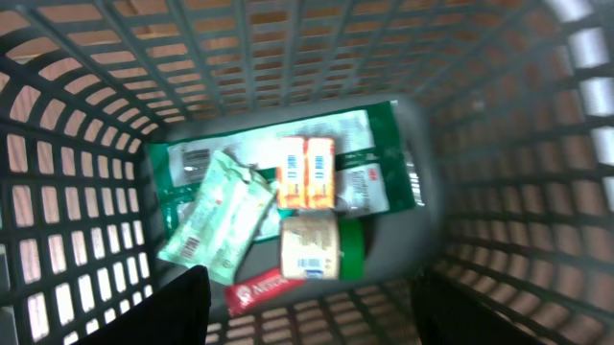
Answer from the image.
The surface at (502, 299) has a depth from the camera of eleven inches.
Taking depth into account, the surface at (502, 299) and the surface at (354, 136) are nine inches apart.
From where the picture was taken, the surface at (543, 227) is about eleven inches away.
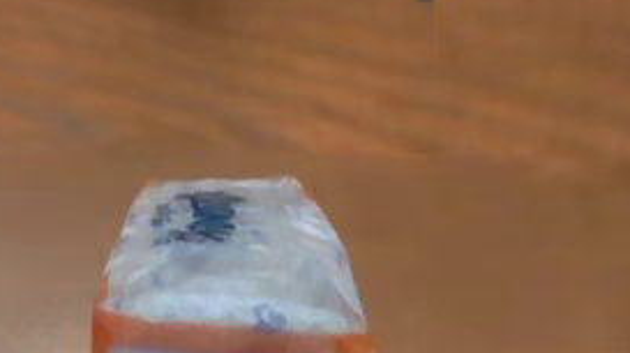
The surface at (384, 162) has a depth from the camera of fourteen inches.
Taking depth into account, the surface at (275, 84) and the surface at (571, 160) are six inches apart.
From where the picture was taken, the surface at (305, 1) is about fourteen inches away.
